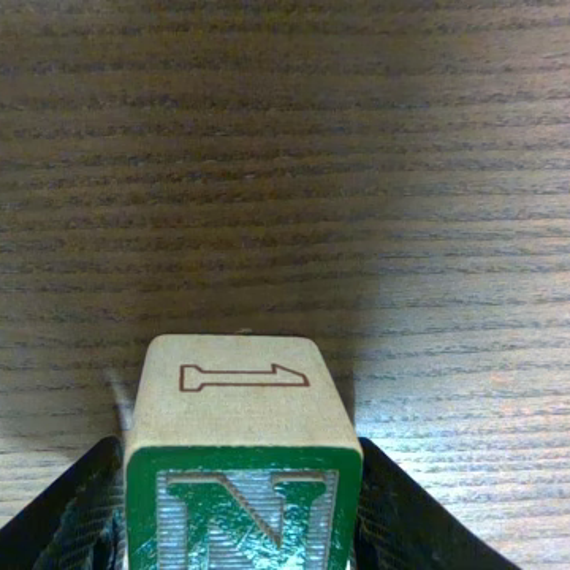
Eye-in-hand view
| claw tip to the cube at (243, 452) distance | 3.4 cm |
